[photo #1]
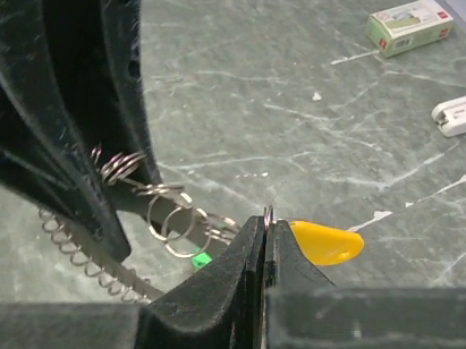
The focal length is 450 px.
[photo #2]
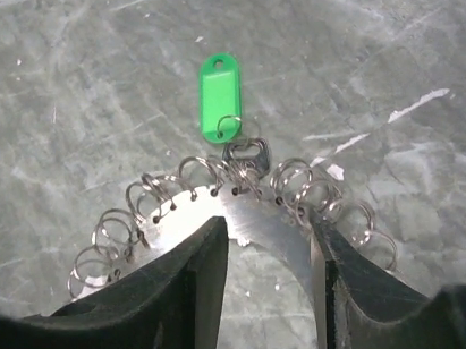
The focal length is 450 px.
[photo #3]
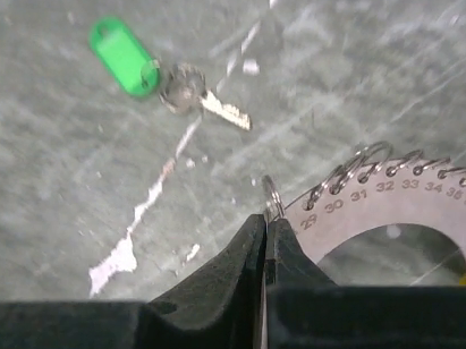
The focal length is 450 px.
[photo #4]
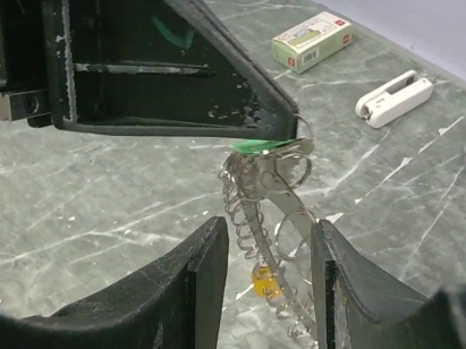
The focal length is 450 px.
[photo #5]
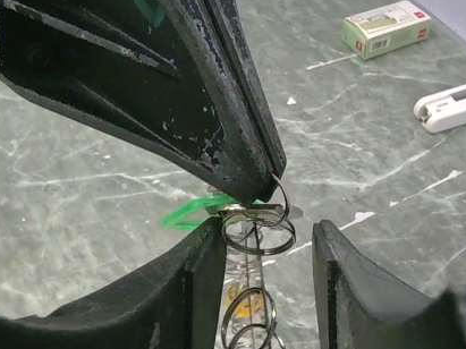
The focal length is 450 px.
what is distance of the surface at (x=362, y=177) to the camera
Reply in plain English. By my estimate, the surface at (x=362, y=177) is 465 millimeters from the camera.
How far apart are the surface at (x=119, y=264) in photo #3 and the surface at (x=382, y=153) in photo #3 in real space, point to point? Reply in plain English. distance from the surface at (x=119, y=264) in photo #3 to the surface at (x=382, y=153) in photo #3 is roughly 153 millimeters
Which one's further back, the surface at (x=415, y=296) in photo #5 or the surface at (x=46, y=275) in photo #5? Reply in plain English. Depth comparison of the surface at (x=415, y=296) in photo #5 and the surface at (x=46, y=275) in photo #5: the farther is the surface at (x=46, y=275) in photo #5.
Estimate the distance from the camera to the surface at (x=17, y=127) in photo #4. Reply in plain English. The estimated depth of the surface at (x=17, y=127) in photo #4 from the camera is 613 millimeters.
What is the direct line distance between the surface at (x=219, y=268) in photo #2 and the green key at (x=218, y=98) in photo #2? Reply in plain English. distance from the surface at (x=219, y=268) in photo #2 to the green key at (x=218, y=98) in photo #2 is roughly 109 millimeters
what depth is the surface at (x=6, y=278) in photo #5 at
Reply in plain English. Seen from the camera, the surface at (x=6, y=278) in photo #5 lies at a depth of 423 millimeters.
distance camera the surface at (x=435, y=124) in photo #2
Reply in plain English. In camera coordinates, the surface at (x=435, y=124) in photo #2 has a depth of 192 millimeters.
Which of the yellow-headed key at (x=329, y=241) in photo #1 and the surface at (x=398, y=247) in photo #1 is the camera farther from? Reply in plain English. Comparing the yellow-headed key at (x=329, y=241) in photo #1 with the surface at (x=398, y=247) in photo #1, the object at greater depth is the surface at (x=398, y=247) in photo #1.
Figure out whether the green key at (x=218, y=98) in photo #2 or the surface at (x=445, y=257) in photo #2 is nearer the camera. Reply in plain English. Of the surface at (x=445, y=257) in photo #2 and the green key at (x=218, y=98) in photo #2, the camera is closer to the surface at (x=445, y=257) in photo #2.
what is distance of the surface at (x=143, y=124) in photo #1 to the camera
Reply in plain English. Along the camera's viewing axis, the surface at (x=143, y=124) in photo #1 is 214 millimeters out.
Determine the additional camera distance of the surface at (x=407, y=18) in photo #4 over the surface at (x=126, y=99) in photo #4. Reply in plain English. Relative to the camera, the surface at (x=407, y=18) in photo #4 is deeper than the surface at (x=126, y=99) in photo #4 by 455 millimeters.
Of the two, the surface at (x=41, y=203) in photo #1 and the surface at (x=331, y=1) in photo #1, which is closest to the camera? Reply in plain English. Checking the surface at (x=41, y=203) in photo #1 against the surface at (x=331, y=1) in photo #1, the one with less depth is the surface at (x=41, y=203) in photo #1.
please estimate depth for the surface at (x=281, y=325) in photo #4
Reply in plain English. The distance between the lens and the surface at (x=281, y=325) in photo #4 is 396 millimeters.
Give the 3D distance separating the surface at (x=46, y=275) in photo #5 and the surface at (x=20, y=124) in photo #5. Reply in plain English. Between the surface at (x=46, y=275) in photo #5 and the surface at (x=20, y=124) in photo #5, the distance is 208 millimeters.
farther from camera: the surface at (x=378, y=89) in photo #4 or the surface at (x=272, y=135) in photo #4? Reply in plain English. Looking at the surface at (x=378, y=89) in photo #4 and the surface at (x=272, y=135) in photo #4, the one further back is the surface at (x=378, y=89) in photo #4.
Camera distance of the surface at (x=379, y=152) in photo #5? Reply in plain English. Measured from the camera, the surface at (x=379, y=152) in photo #5 is 483 millimeters away.
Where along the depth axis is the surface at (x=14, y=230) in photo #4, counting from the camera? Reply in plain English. The surface at (x=14, y=230) in photo #4 lies at roughly 503 millimeters from the camera.
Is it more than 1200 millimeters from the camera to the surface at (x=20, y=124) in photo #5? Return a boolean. False
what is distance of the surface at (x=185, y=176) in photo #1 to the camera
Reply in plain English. The surface at (x=185, y=176) in photo #1 sits 507 millimeters from the camera.
